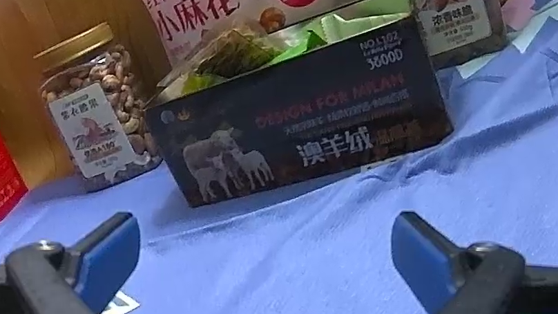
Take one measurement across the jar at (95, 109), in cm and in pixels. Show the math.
True size ≈ 9.8 cm
Opposite edges: (56, 128), (141, 89)
Size in pixels = √((141 - 56)² + (128 - 89)²) = 94 px
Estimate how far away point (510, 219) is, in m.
0.215
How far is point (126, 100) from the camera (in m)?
0.505
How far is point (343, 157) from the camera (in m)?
0.336
